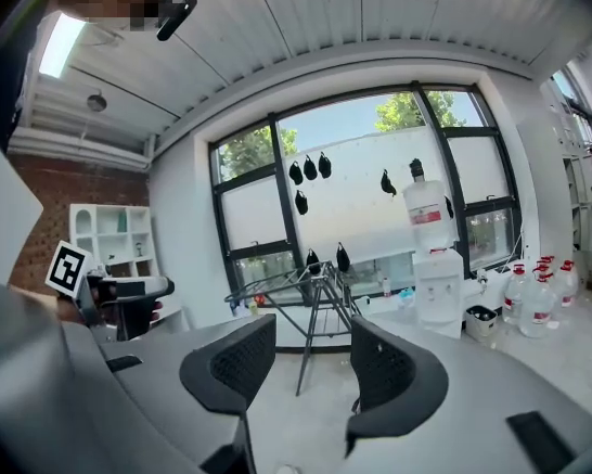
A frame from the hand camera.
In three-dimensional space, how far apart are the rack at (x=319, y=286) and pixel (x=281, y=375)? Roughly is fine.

The distance separating the rack at (x=319, y=286) and pixel (x=281, y=375) is roughly 1.0 m.

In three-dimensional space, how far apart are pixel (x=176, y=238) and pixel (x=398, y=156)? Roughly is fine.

The distance separating pixel (x=176, y=238) and pixel (x=398, y=156) is roughly 2.7 m.

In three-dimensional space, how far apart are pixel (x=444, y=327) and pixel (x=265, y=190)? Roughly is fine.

The distance separating pixel (x=444, y=327) and pixel (x=265, y=190) is roughly 2.0 m.

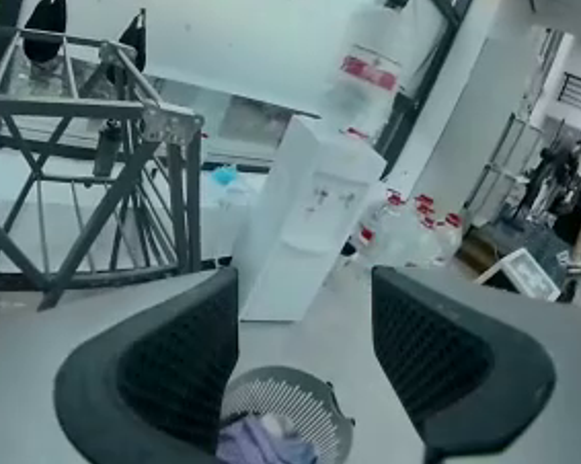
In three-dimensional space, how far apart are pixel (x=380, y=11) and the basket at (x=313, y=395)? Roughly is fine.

The distance separating pixel (x=380, y=11) and the basket at (x=313, y=395) is roughly 1.2 m.

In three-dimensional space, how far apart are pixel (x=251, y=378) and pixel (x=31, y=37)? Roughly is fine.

The distance separating pixel (x=251, y=378) and pixel (x=31, y=37) is roughly 1.0 m.

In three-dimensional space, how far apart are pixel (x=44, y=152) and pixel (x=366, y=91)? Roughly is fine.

The distance separating pixel (x=44, y=152) and pixel (x=366, y=91) is roughly 1.0 m.

